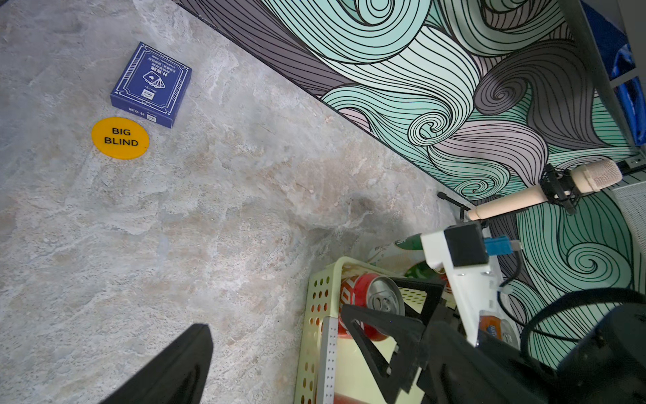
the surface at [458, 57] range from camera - 43.8 cm
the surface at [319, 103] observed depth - 48.0 cm
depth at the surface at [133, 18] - 30.6 cm
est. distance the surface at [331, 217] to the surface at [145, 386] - 33.8 cm
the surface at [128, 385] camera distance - 6.3 cm
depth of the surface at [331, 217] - 39.2 cm
